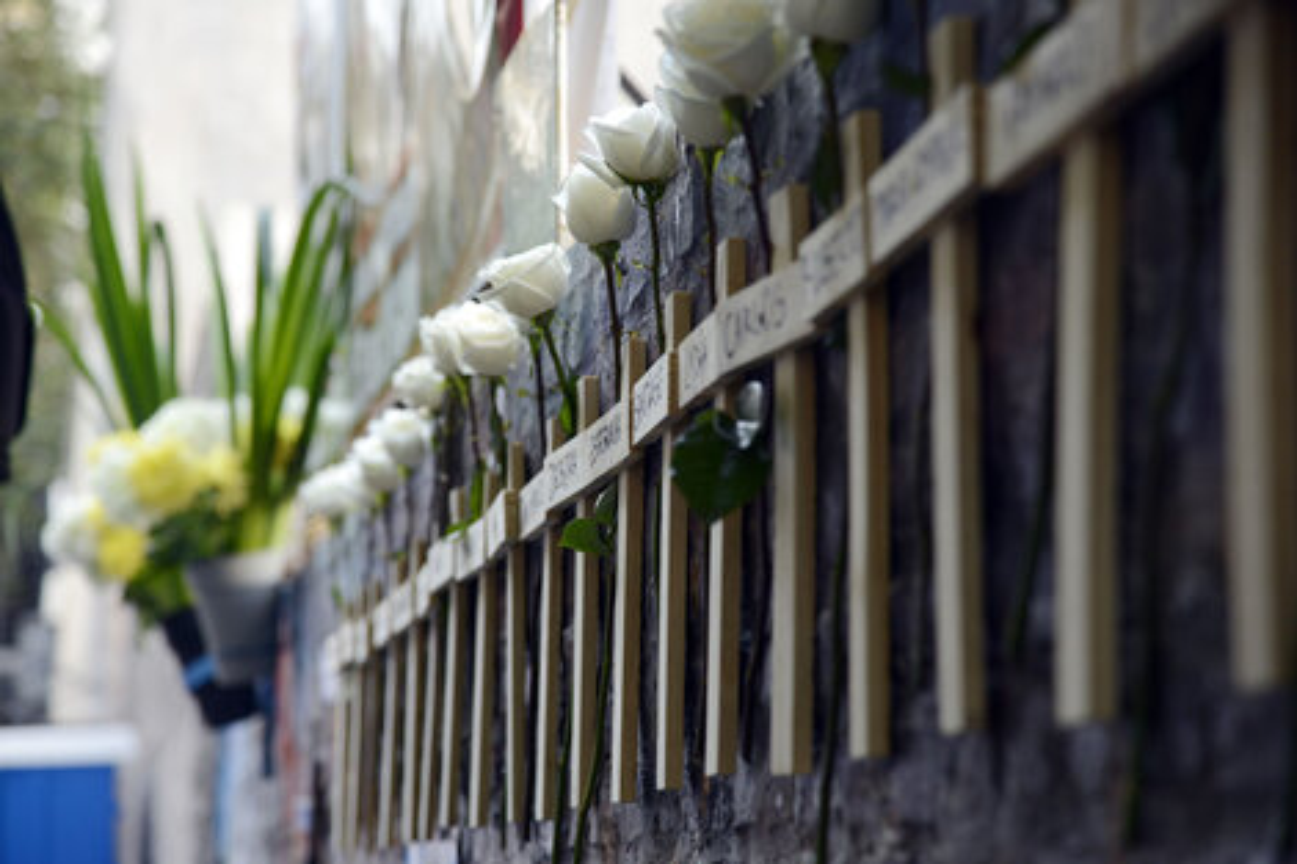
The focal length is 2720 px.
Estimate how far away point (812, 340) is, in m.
1.676
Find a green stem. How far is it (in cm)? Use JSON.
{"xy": [597, 732], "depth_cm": 191.4}
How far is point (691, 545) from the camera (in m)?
1.847
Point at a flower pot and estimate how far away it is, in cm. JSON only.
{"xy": [238, 611], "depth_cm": 367.0}
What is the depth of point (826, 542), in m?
1.681
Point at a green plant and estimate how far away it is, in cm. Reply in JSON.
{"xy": [282, 354], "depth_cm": 337.0}
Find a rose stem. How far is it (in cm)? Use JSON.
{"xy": [757, 189], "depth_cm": 171.2}
